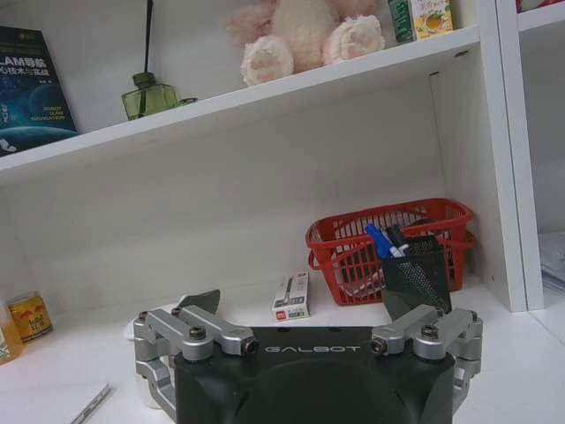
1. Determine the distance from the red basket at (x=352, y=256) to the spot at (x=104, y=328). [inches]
20in
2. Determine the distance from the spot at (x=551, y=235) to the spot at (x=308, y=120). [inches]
18in
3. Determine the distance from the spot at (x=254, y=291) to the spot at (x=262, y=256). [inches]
3in
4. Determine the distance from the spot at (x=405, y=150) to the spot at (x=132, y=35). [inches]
22in
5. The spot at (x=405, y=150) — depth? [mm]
624mm
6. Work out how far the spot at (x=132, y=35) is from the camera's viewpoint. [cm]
66cm
